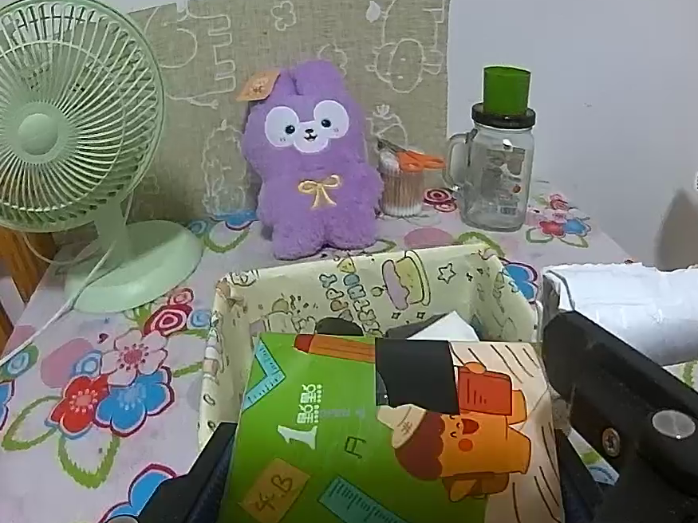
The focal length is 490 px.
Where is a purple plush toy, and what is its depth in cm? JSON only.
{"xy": [303, 135], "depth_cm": 49.0}
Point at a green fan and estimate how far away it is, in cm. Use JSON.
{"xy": [51, 100], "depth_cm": 29.1}
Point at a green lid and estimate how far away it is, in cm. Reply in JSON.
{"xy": [502, 82], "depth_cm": 47.0}
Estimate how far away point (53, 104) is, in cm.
29.2
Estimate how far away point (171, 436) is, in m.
0.33
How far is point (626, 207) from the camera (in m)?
0.76
